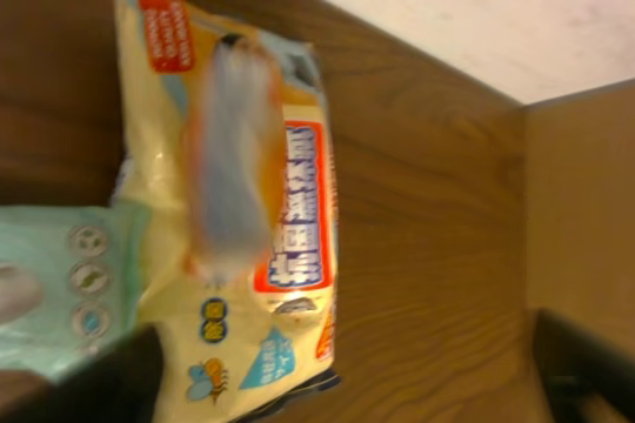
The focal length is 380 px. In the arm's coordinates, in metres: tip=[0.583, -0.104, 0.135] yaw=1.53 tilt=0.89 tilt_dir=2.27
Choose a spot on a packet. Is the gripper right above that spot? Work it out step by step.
Packet: pixel (242, 315)
Spot straight below the gripper: (205, 313)
Gap right in the picture: about 0.015 m
Gap up in the picture: about -0.001 m
Picture right, in the arm's axes = (cos(yaw), sin(yaw)) = (cos(1.53), sin(1.53)) = (0.041, 0.999)
Picture up, in the arm's axes = (-sin(yaw), cos(yaw)) = (-0.999, 0.041)
Move = gap right * picture right + gap up * picture up = 0.015 * (0.041, 0.999) + (-0.001) * (-0.999, 0.041) = (0.002, 0.015) m
Goal = tip + move = (0.583, -0.104) + (0.002, 0.015) = (0.585, -0.089) m
Length of the move = sqrt(0.002^2 + 0.015^2) = 0.015 m
Lined up (within 0.02 m)? 0.015 < 0.02, so yes
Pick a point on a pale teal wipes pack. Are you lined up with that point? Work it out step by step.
Pale teal wipes pack: pixel (52, 257)
Spot straight below the gripper: (205, 313)
Gap right in the picture: about -0.046 m
Gap up in the picture: about 0.022 m
Picture right, in the arm's axes = (cos(yaw), sin(yaw)) = (cos(1.53), sin(1.53)) = (0.041, 0.999)
Picture up, in the arm's axes = (-sin(yaw), cos(yaw)) = (-0.999, 0.041)
Move = gap right * picture right + gap up * picture up = -0.046 * (0.041, 0.999) + 0.022 * (-0.999, 0.041) = (-0.024, -0.045) m
Goal = tip + move = (0.583, -0.104) + (-0.024, -0.045) = (0.559, -0.149) m
Length of the move = sqrt((-0.024)^2 + (-0.045)^2) = 0.051 m
Lined up (within 0.02 m)? 0.051 >= 0.02, so no
